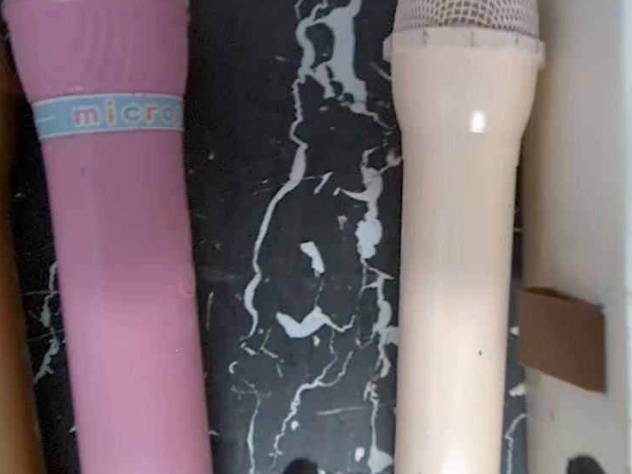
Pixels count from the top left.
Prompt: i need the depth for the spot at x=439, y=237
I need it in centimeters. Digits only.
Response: 16.6

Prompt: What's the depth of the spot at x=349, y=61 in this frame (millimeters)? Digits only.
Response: 196

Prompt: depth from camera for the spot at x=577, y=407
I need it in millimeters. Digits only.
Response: 155

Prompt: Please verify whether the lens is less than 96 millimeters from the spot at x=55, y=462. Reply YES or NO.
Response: NO

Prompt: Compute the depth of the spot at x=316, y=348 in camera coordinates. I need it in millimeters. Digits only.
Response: 203

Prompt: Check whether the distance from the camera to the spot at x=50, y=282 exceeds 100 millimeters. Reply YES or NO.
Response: YES

